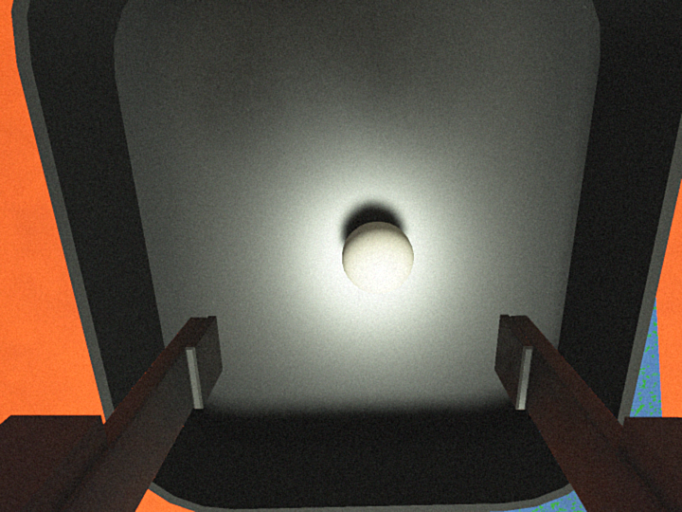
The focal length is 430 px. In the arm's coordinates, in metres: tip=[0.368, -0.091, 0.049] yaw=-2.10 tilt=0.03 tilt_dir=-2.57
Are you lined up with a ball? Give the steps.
Ball: at (377, 257)
Going straight down, the gripper lands at: (348, 217)
Offset right in the picture ≈ 0.014 m
Offset up in the picture ≈ -0.012 m
Picture right, in the arm's axes = (cos(yaw), sin(yaw)) = (cos(-2.10), sin(-2.10)) = (-0.505, -0.863)
Picture up, in the arm's axes = (-sin(yaw), cos(yaw)) = (0.863, -0.505)
Move = offset right × picture right + offset up × picture up = 0.014 × (-0.505, -0.863) + (-0.012) × (0.863, -0.505) = (-0.017, -0.006) m
New position = tip + move = (0.368, -0.091) + (-0.017, -0.006) = (0.351, -0.097) m
Distance to move = √((-0.017)² + (-0.006)²) = 0.018 m
Lined up (within 0.02 m)? 0.018 < 0.02, so yes
